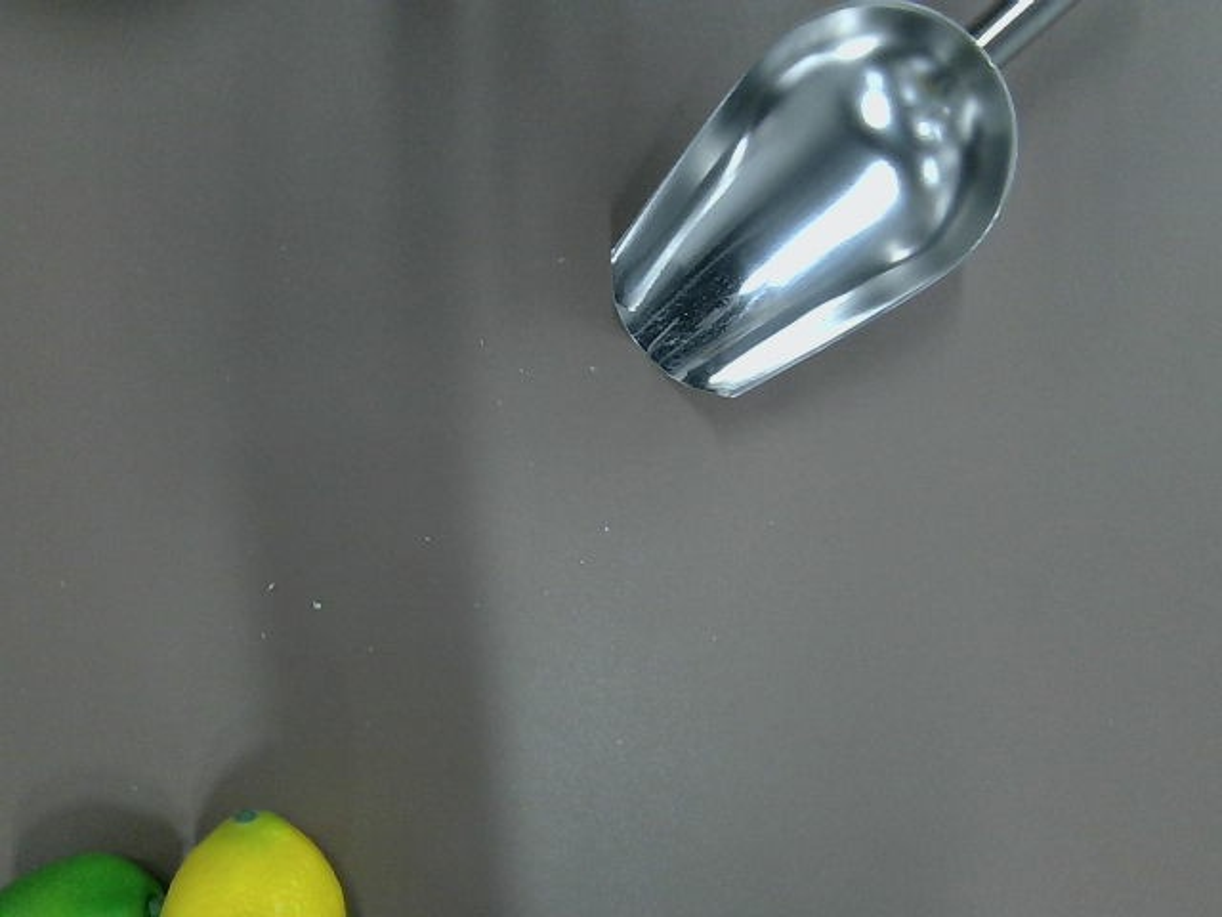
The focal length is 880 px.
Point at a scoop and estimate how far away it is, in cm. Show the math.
Pixel: (850, 170)
Endpoints: (752, 68), (952, 268)
Apparent size = √((952 − 752)² + (268 − 68)²) = 283 px
Real size ≈ 9.6 cm
Distance from the camera = focal length × real size / apparent size = 880 × 9.6 / 283 = 29.9 cm
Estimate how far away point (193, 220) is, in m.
0.334
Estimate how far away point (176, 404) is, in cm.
34.0
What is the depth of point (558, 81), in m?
0.330
